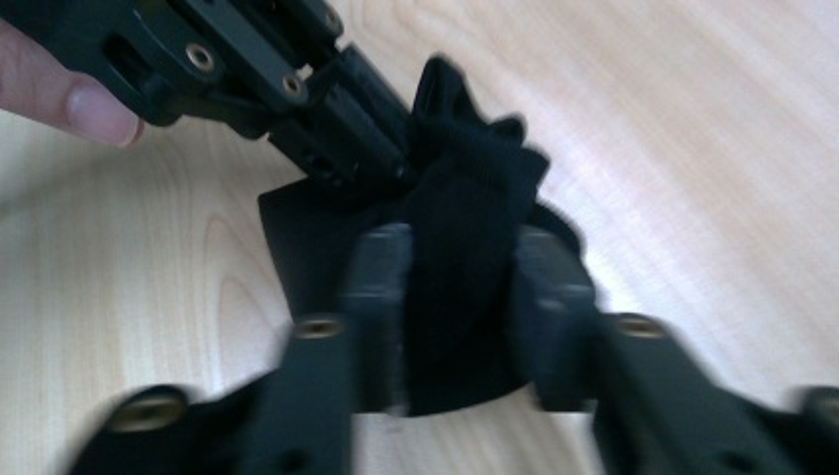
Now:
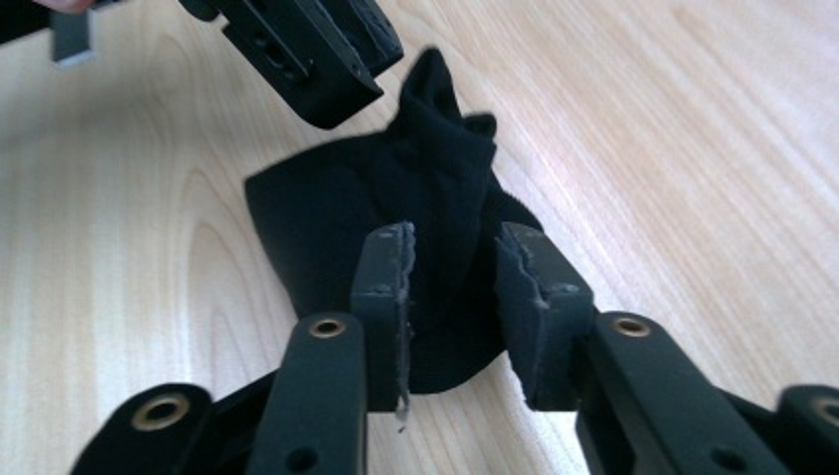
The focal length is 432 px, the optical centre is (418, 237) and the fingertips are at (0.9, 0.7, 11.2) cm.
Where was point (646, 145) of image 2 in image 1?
[728, 146]
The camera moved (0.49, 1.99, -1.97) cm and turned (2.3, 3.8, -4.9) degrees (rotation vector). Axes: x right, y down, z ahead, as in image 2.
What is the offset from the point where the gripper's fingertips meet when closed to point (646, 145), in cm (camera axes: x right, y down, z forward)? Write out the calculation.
Same point in image 1: (728, 146)
Lens distortion: small
Without the rotation = (728, 146) rotated by (-2.3, -3.8, 4.9) degrees = (690, 192)
Disparity in y = 192 − 145 = 47 px
Pixels from centre = 192 − 237 = -45 px
Depth = (focal length × move down − pixels from centre × move ahead) ÷ disparity = (432 × 1.99 − (-45) × (-1.97)) ÷ 47 = (859.68 − 88.65) ÷ 47 = 771.03 ÷ 47 = 16.4 cm
Right of the camera = (x − centre x) × depth ÷ focal length = (646 − 418) × 16.4 ÷ 432 = 8.7 cm
Down from the camera = (y − centre y) × depth ÷ focal length = (145 − 237) × 16.4 ÷ 432 = -3.5 cm
From the fingertips = (right, down, depth) − fingertips = (8.7, -3.5, 16.4) − (0.9, 0.7, 11.2) = (7.8, -4.2, 5.2) cm
Is that point where the fingertips would close? no
